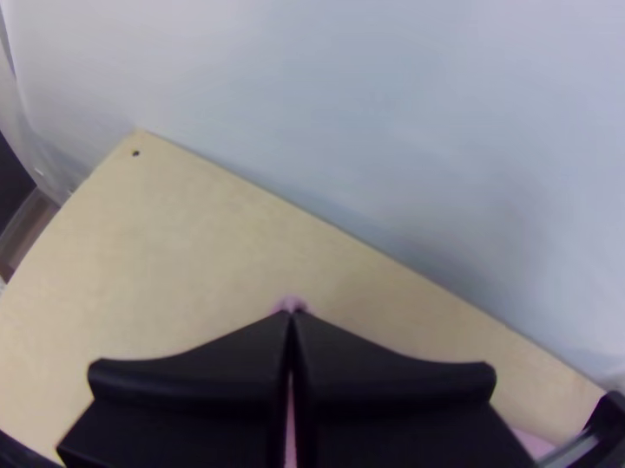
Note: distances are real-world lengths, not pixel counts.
**what is distance between the spot at column 224, row 174 and the spot at column 324, row 244**
10.0 cm

**Quick one: depth of the spot at column 324, row 244?**
22.9 cm

**Please give distance of the spot at column 314, row 279 from the spot at column 372, row 9.**
17.6 cm

**i need the depth for the spot at column 224, row 174**
23.8 cm

**Tell me the distance between the spot at column 351, row 440 and the spot at column 473, row 20.**
15.7 cm

**Distance from camera to the spot at column 351, row 440: does it exceed 2.1 cm?**
Yes

**What's the depth to the spot at column 372, row 9?**
11.2 cm

**For this image, determine the depth of the spot at column 184, row 349.**
17.0 cm

